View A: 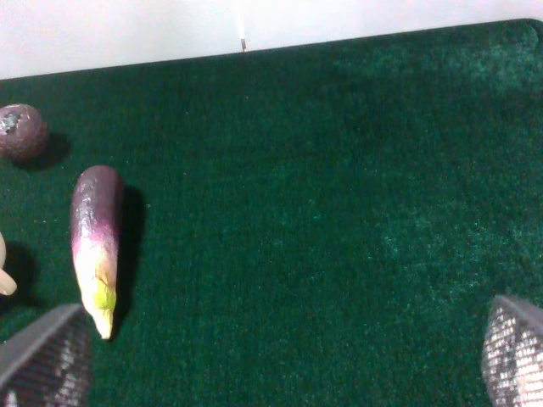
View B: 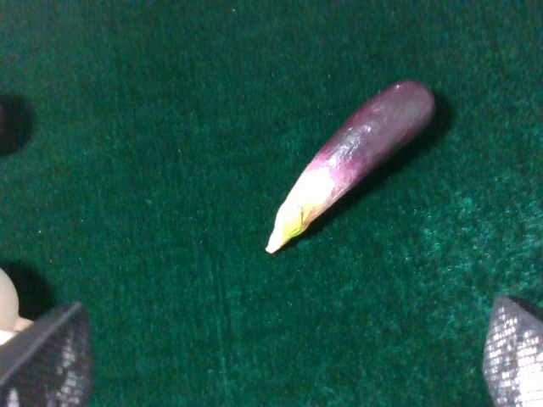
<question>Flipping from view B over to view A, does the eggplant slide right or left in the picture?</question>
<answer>left</answer>
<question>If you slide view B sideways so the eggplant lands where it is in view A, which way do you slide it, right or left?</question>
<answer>left</answer>
